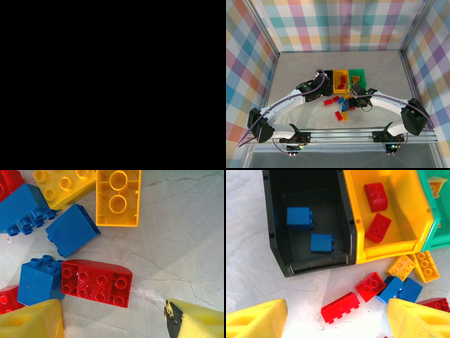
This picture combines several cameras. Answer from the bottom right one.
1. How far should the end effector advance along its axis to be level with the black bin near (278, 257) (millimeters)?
~107 mm
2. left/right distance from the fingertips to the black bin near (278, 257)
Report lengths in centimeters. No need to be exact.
8 cm to the left
